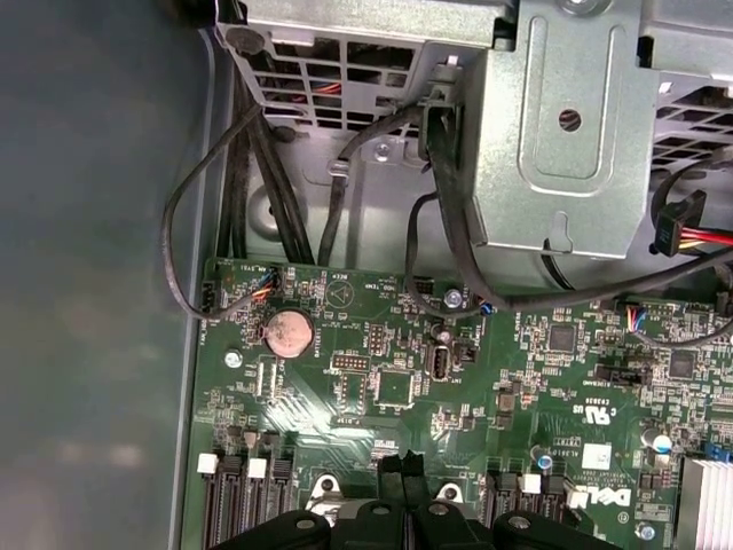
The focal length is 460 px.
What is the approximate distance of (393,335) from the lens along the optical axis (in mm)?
203

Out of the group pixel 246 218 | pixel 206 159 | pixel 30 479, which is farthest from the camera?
pixel 246 218

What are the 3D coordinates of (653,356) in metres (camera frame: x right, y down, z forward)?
(0.133, 0.035, 0.208)

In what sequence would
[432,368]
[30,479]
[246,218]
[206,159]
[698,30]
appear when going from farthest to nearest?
[246,218], [432,368], [206,159], [698,30], [30,479]

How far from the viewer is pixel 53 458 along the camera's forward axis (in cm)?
11.0

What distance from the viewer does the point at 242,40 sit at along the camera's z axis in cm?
12.9

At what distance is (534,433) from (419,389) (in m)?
0.057

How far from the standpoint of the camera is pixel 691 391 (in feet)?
0.685

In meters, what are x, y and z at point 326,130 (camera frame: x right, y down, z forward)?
(-0.017, -0.069, 0.207)

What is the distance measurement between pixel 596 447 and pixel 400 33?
0.193 m

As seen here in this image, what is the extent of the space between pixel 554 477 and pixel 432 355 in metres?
0.072

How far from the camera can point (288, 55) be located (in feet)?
0.454

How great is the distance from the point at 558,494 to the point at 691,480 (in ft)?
0.213

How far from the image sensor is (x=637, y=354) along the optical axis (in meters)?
0.207

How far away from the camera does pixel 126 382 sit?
0.475 ft

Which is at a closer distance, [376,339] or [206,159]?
[206,159]

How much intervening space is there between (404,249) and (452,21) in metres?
0.109

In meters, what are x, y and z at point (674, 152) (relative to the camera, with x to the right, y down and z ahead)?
(0.133, -0.055, 0.193)

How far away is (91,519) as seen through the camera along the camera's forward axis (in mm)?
130

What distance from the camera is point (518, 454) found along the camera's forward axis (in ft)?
0.676

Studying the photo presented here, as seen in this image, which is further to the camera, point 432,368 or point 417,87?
point 432,368

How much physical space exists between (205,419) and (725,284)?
245mm

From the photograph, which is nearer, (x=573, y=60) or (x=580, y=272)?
(x=573, y=60)
